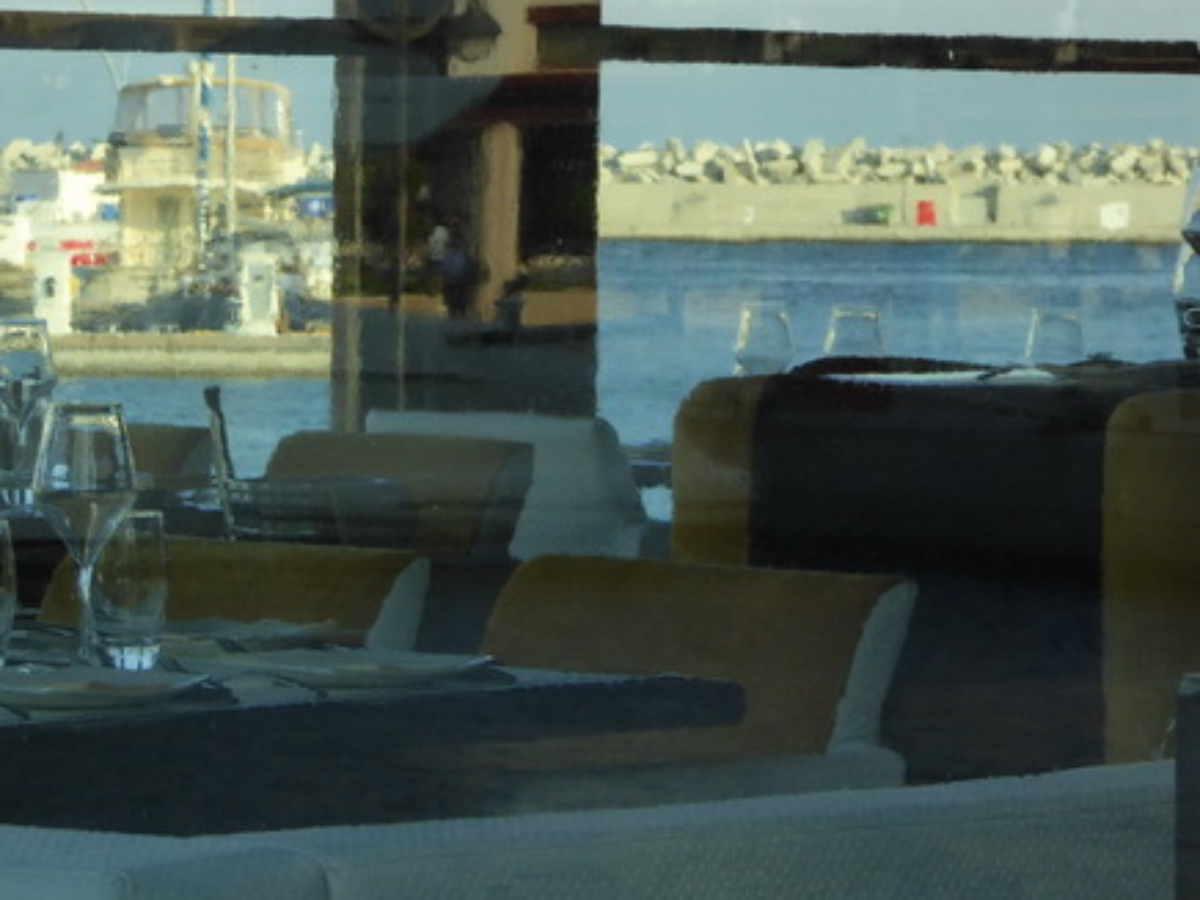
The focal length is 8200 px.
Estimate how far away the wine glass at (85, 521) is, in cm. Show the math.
Edge pixels: (84, 403), (84, 658)
True size ≈ 22.4 cm
Apparent size = 658 - 403 = 255 px
Distance from the camera = focal length × true size / apparent size = 8200 × 22.4 / 255 = 720.3 cm
